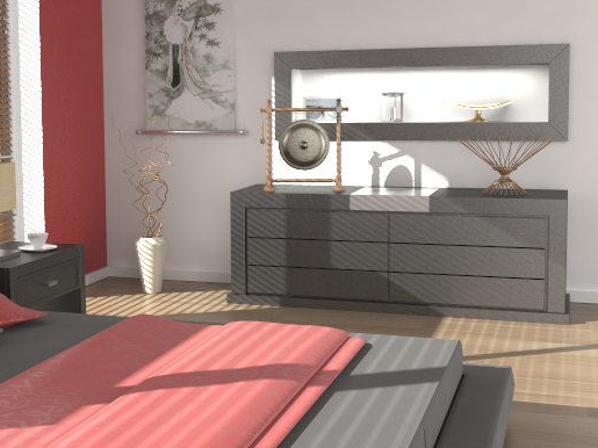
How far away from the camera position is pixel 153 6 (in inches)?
240

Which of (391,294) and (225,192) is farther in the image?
(225,192)

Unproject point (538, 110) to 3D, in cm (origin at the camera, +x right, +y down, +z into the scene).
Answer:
(132, -63, 588)

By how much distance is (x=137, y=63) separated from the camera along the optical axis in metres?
6.17

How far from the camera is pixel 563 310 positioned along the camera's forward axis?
17.0ft

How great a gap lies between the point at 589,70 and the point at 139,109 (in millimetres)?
2562

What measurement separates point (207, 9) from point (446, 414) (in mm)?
3490

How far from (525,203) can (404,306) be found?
791 mm

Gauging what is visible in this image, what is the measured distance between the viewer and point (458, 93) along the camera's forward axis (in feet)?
19.6

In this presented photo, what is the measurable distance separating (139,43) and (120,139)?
26.6 inches

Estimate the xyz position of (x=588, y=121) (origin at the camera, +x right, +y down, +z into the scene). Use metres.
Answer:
(1.50, -0.54, 5.59)

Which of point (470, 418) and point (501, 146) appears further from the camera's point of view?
point (501, 146)

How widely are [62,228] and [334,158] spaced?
1612 millimetres

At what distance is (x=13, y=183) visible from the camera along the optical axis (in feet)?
14.7

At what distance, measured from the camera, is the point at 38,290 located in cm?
446

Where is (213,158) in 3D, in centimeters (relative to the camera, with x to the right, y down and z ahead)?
(-51, -39, 613)

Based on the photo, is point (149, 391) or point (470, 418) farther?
point (470, 418)

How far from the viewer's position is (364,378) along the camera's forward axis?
9.97 feet

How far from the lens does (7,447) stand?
2.32 metres

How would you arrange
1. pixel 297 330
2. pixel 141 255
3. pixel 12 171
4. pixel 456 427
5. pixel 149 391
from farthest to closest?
pixel 141 255
pixel 12 171
pixel 297 330
pixel 456 427
pixel 149 391

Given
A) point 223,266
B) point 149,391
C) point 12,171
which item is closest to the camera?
point 149,391

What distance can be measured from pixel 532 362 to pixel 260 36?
8.33 feet

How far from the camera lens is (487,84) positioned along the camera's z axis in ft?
19.5
